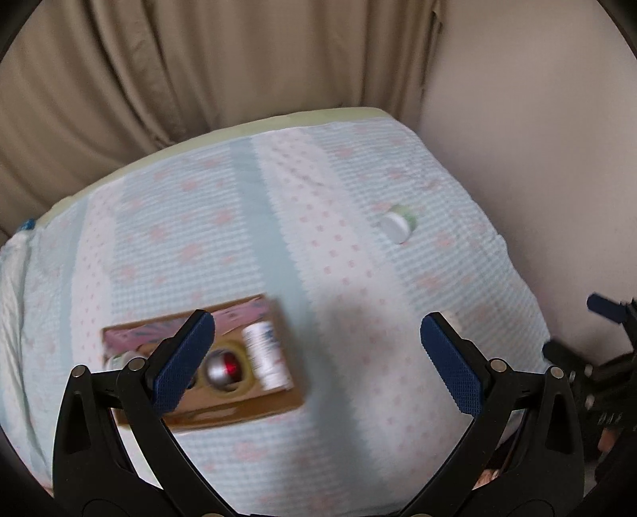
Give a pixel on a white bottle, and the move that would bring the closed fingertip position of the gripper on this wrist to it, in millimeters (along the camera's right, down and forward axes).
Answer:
(266,354), offset (-79, 129, 206)

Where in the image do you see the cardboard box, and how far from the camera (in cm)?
(247, 410), 27.7 cm

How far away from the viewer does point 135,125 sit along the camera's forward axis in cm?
54.2

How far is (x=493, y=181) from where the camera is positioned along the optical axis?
0.605m

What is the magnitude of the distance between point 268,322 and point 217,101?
2.294ft

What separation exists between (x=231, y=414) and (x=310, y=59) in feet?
2.839

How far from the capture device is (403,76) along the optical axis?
72.2cm

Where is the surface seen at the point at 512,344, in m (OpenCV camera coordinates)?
(0.428, 0.219, 0.383)

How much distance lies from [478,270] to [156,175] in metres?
0.859

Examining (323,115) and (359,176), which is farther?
(323,115)

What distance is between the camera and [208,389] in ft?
1.104

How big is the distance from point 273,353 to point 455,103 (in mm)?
877

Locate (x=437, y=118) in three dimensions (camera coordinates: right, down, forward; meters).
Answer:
(0.435, -0.467, 0.741)

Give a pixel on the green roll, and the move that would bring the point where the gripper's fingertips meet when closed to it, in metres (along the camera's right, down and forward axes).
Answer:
(399, 224), offset (0.155, -0.075, 0.323)

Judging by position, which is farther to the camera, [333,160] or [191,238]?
[333,160]

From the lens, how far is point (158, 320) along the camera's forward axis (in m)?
0.306

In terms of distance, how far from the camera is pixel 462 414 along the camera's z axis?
318mm

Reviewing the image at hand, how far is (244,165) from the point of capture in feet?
1.917

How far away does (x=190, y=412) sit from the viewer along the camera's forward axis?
300mm
